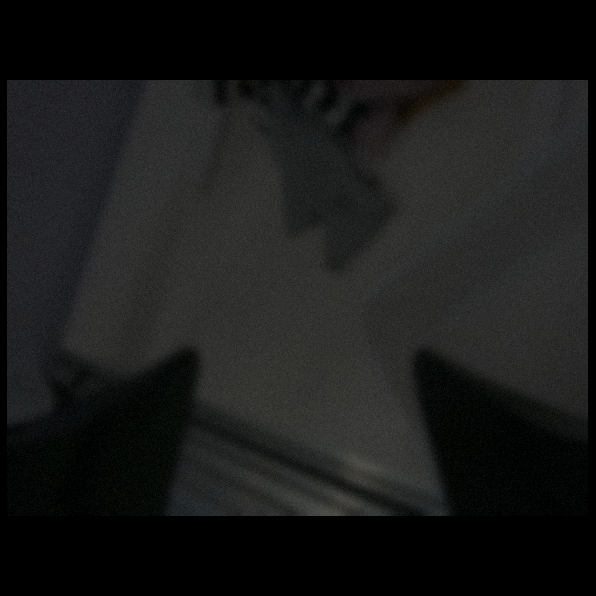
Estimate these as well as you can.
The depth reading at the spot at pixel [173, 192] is 72.7 cm.
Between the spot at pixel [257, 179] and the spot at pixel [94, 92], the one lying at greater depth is the spot at pixel [94, 92].
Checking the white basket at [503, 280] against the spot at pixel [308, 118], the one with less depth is the white basket at [503, 280].
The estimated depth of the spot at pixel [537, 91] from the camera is 39.5 cm.
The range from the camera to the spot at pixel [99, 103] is 86.1 cm.
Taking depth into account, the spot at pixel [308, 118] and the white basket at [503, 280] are 32.2 cm apart.
